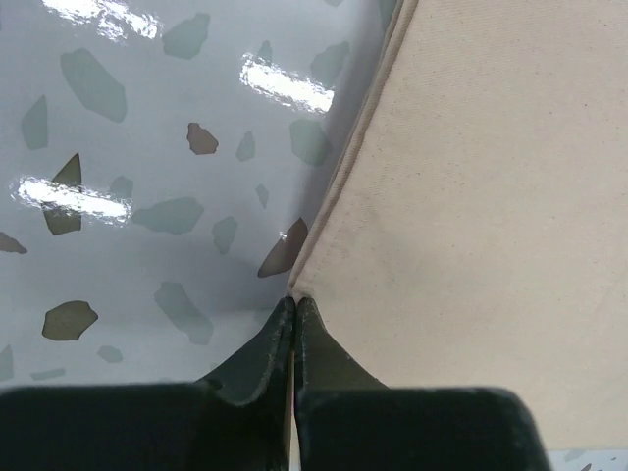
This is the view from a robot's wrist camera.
Checking: how far is the spot at pixel <607, 183> from the spot at pixel <211, 428> (m)? about 0.189 m
Calculate the distance from the spot at pixel <213, 242> to the spot at pixel <26, 33>. Use m. about 0.077 m
Straight-line distance, the spot at pixel <567, 72> to the spot at pixel <528, 248> (m)? about 0.071 m
